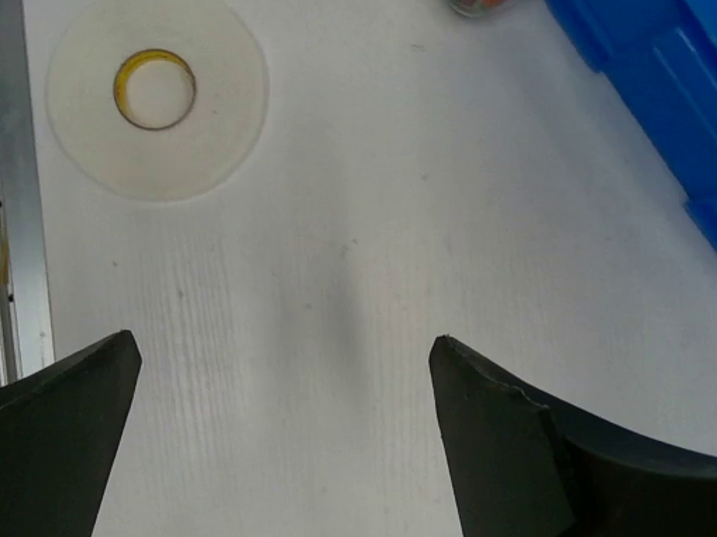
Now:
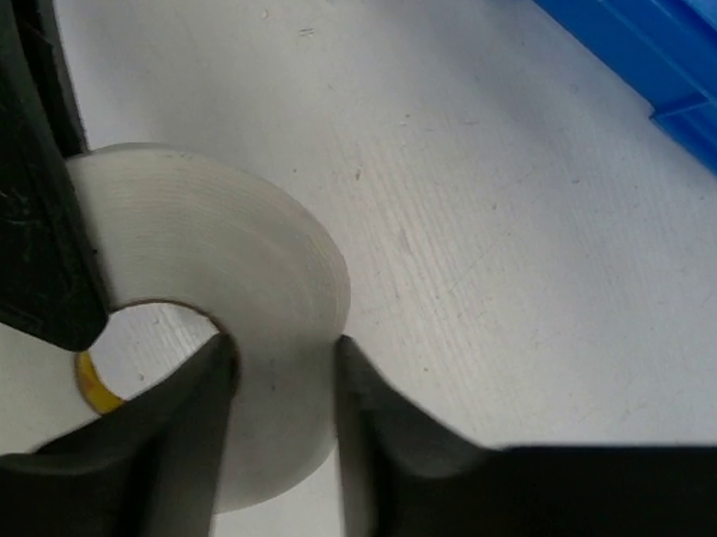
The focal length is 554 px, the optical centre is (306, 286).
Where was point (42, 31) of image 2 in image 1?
moved
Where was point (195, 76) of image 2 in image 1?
[314, 54]
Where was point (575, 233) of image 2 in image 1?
[597, 283]
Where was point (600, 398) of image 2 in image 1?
hidden
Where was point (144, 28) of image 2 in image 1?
[285, 4]
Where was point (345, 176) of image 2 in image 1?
[414, 174]
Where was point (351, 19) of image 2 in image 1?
[457, 48]
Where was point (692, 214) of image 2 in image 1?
[701, 298]
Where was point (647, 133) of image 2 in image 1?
[678, 216]
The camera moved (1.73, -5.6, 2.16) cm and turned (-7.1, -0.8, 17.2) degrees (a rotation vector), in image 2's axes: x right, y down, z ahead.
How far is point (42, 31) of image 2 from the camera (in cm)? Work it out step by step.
Match in image 1: it moved, so can't triangulate
Depth ≈ 11.1 cm
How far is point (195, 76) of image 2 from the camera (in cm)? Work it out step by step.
Match in image 1: (314, 54)
Lens distortion: small
With the camera's turn undone = (314, 54) rotated by (7.1, 0.8, -17.2) degrees = (238, -23)
Parallax in y = -23 − 76 = -99 px
Pixels from centre = -23 − 286 = -309 px
Depth = (focal length × move down − pixels from centre × move ahead) / parallax = (554 × (-5.6) − (-309) × 2.16) / (-99) = (-3102.4 − (-667.44)) / (-99) = -2434.96 / (-99) = 24.6 cm
